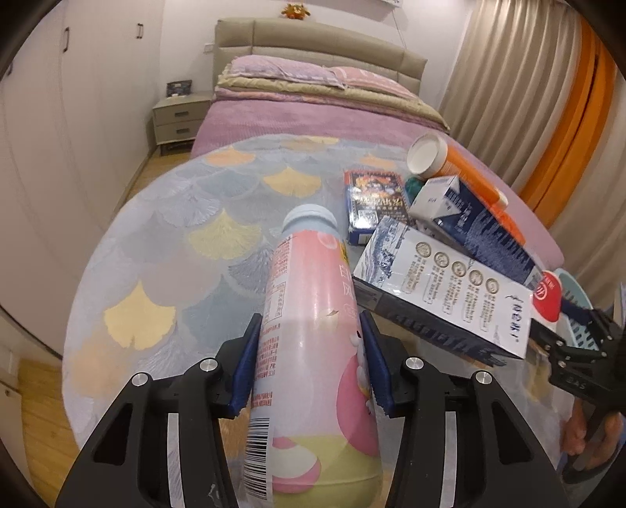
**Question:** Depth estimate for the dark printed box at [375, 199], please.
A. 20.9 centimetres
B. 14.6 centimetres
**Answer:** A.

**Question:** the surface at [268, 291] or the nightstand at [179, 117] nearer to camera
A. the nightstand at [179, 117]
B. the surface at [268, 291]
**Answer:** B.

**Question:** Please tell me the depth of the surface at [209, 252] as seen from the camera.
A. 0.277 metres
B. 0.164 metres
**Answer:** B.

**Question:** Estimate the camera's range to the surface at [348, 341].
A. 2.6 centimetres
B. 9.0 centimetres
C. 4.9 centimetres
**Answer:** B.

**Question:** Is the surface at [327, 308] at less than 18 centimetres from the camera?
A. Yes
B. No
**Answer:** A.

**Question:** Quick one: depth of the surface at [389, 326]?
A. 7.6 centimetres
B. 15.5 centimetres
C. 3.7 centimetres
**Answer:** B.

